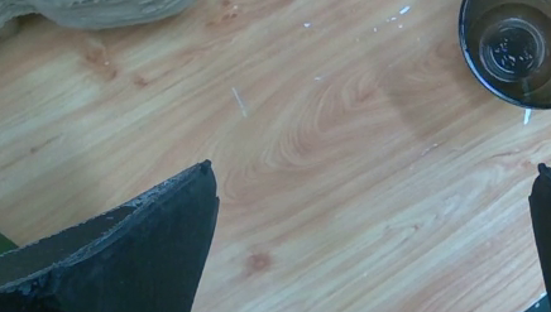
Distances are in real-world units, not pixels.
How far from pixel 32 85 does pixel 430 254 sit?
0.279m

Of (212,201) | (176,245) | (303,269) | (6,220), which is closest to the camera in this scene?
(176,245)

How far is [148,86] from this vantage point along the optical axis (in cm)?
37.8

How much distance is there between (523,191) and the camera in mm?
341

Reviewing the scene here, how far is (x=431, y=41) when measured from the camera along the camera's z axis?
367 millimetres

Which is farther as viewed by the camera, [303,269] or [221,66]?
[221,66]

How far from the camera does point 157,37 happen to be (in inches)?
15.17

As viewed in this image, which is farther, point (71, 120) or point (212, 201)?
point (71, 120)

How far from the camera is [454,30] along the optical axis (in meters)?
0.368

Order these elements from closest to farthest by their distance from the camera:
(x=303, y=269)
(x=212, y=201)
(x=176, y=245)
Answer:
(x=176, y=245)
(x=212, y=201)
(x=303, y=269)

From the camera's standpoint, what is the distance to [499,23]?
32.0cm

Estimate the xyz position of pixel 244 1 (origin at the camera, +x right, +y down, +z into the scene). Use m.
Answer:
(-0.021, -0.108, 0.385)

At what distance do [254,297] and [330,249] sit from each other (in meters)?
0.053

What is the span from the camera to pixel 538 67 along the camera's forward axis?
31.1 centimetres

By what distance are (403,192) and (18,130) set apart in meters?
0.248

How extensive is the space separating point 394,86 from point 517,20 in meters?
0.092

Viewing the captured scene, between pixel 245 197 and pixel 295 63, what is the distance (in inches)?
3.75

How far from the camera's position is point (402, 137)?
1.168 feet

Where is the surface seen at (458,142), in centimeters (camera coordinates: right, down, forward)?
(12.2, -0.9, 35.2)

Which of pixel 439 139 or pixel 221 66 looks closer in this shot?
pixel 439 139

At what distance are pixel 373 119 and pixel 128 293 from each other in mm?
277

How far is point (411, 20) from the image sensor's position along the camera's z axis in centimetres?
37.2

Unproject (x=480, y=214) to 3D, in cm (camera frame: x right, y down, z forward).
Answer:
(13.3, 3.8, 34.1)
